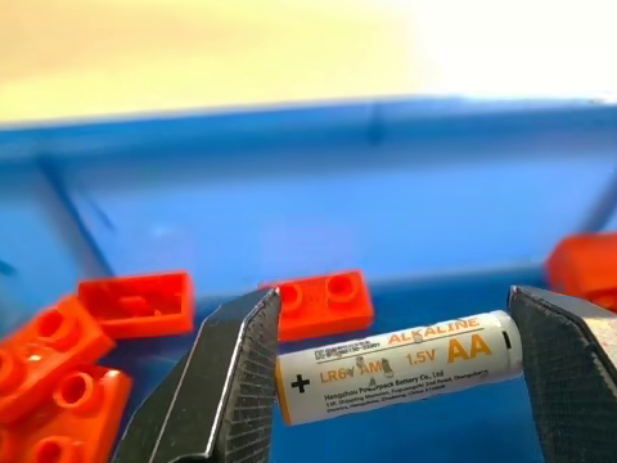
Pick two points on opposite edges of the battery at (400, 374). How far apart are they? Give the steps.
Actual size ≈ 1.4 cm
Edge pixels: (392, 333), (406, 402)
Size in the image = √((406 - 392)² + (402 - 333)²) = 70 px
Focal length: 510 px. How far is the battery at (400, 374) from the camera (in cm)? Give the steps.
Distance from the camera = focal length · actual size / size in the image = 510 · 1.4 / 70 = 10.2 cm
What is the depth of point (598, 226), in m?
0.15
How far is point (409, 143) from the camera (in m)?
0.11
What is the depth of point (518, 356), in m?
0.10
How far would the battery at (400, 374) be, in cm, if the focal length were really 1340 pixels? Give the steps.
Distance from the camera = focal length · actual size / size in the image = 1340 · 1.4 / 70 = 26.8 cm
